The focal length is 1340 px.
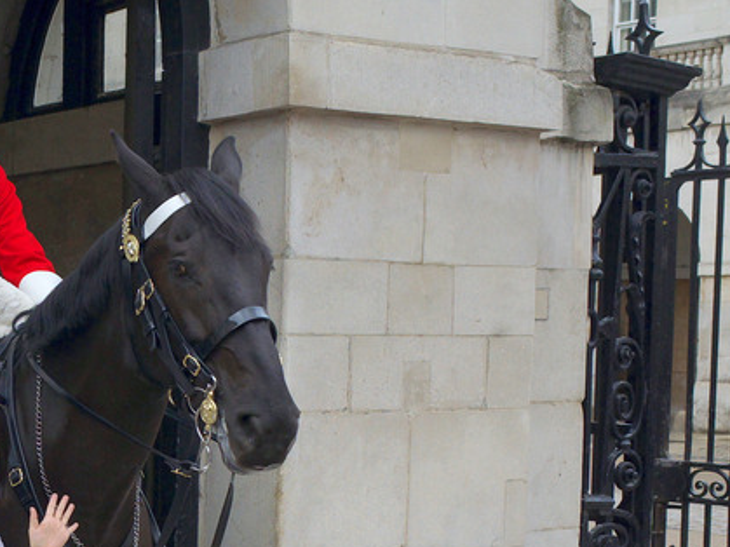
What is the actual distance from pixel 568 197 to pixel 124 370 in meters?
2.59

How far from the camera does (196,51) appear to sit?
15.2 feet

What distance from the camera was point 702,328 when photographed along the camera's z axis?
18965mm

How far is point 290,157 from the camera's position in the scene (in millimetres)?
4318

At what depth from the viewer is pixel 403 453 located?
4.61 m

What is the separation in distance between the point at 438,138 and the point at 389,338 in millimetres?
738

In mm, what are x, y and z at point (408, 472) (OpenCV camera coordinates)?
(151, 692, 4629)

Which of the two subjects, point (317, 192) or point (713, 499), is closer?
point (317, 192)

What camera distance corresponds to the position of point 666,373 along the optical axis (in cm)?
602

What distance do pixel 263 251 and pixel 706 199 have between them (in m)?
15.8

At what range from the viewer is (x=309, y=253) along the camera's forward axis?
436 cm

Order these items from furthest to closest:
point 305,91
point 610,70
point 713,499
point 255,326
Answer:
point 713,499 > point 610,70 > point 305,91 > point 255,326

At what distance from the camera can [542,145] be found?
545 centimetres

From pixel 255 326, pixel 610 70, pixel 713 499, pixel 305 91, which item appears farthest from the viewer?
pixel 713 499

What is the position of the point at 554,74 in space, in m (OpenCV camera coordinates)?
(0.77, -0.81, 5.50)

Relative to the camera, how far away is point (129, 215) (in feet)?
11.2

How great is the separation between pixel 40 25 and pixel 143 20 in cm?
264

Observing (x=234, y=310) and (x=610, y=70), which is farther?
(x=610, y=70)

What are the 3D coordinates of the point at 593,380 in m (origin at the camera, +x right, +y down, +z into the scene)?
(1.01, 0.48, 5.96)

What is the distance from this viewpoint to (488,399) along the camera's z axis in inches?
193

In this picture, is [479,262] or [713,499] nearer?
[479,262]

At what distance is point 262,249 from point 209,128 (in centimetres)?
143

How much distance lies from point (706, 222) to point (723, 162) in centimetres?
1170
